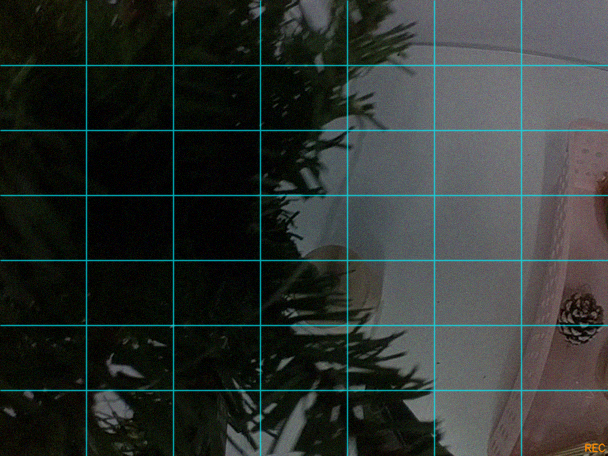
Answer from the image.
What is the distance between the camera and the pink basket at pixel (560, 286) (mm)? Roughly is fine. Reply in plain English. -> The camera is 164 millimetres from the pink basket at pixel (560, 286).
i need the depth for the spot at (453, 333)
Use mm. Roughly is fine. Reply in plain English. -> I'd say 258 millimetres.
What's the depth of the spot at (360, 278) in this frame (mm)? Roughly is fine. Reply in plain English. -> The spot at (360, 278) sits about 266 millimetres away.
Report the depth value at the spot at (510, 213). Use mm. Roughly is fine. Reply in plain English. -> Looks like 269 millimetres.
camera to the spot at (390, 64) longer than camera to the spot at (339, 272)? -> yes
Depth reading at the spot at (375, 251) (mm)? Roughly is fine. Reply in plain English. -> It's 319 millimetres away.
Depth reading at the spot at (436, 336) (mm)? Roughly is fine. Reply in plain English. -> Around 264 millimetres.
